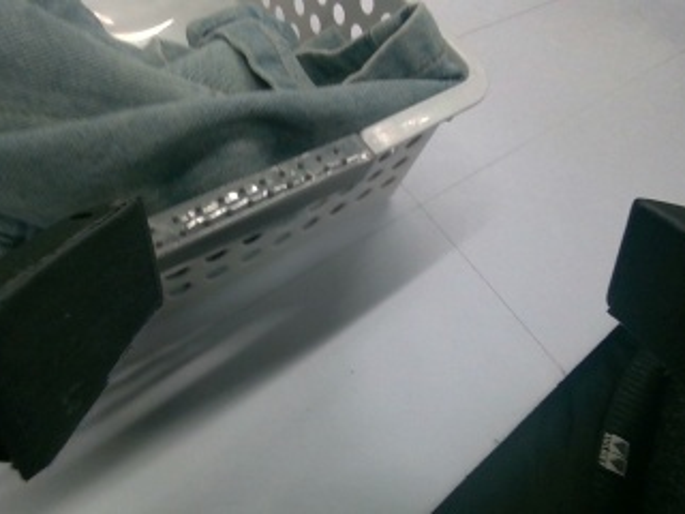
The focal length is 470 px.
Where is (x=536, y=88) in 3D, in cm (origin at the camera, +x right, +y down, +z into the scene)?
(13.0, -11.3, 30.8)

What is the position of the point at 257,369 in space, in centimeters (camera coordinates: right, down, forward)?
(-3.4, 4.5, 18.6)

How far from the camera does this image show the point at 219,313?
193 mm

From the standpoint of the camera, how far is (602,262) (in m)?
0.248

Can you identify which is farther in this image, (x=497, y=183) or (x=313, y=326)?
(x=497, y=183)

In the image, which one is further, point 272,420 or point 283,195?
point 272,420

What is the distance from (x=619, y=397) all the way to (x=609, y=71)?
246 millimetres

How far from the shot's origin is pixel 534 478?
0.187m

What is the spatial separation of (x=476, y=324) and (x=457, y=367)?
0.024m

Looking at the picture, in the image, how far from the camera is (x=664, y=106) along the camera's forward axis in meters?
0.330

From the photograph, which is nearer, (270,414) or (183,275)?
(183,275)

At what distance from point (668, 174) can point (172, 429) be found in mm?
322

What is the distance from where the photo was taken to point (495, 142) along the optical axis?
0.275 m

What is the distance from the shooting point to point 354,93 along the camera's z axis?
14.3cm

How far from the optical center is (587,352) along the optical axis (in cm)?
22.0

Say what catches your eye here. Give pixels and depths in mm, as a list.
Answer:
- cloth (110, 97): 118 mm

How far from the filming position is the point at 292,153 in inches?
5.45

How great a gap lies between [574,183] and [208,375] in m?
0.229
